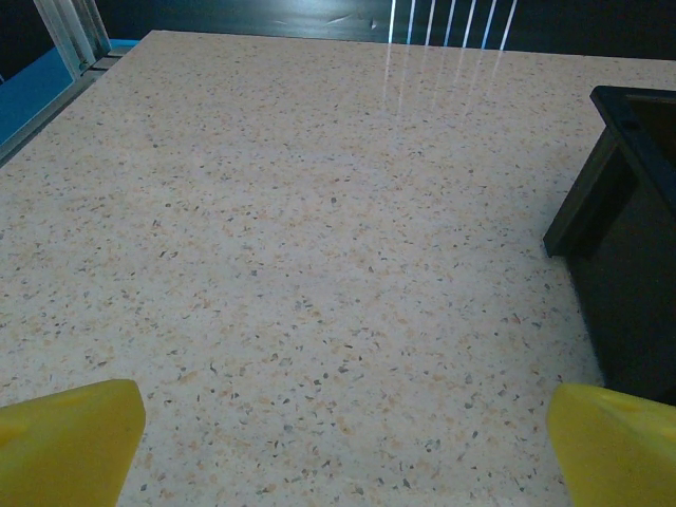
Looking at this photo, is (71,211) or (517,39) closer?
(71,211)

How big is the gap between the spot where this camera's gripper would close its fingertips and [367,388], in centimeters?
8.2

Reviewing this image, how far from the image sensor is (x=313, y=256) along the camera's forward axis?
22.1 centimetres

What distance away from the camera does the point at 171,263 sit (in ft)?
0.709

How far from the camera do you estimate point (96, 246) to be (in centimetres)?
22.4

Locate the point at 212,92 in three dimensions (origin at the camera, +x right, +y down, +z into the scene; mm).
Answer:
(-105, -135, 343)

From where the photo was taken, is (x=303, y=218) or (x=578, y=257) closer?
(x=578, y=257)

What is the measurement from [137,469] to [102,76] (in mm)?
347

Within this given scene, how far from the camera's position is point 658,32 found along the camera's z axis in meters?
0.390

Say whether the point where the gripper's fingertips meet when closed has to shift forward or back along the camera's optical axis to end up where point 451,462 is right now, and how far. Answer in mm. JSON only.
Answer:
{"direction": "forward", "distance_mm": 59}

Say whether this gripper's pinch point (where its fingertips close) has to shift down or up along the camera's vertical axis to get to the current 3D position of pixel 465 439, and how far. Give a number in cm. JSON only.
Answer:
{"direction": "down", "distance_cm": 3.8}

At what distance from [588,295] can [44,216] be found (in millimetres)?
297

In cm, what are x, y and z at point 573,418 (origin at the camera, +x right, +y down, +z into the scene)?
(4.8, 3.4, 8.4)

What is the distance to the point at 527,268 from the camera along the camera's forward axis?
0.216 metres

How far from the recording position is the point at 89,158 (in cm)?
27.8

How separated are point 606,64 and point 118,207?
0.439m

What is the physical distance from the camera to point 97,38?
1.422 feet

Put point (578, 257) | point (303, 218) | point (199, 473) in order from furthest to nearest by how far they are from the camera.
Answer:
point (303, 218)
point (578, 257)
point (199, 473)

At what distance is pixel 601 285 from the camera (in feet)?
0.591

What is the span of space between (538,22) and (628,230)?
12.78 inches

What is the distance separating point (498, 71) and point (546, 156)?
0.136m

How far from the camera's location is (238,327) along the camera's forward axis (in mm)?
190

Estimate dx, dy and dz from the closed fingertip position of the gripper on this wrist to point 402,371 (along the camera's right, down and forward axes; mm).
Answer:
(27, 17, 83)

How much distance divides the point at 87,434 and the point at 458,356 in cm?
14.6

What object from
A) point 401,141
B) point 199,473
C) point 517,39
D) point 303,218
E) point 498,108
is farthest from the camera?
point 517,39

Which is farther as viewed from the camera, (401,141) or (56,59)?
(56,59)

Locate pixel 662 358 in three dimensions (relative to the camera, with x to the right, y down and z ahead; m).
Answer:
(0.108, 0.035, 0.135)
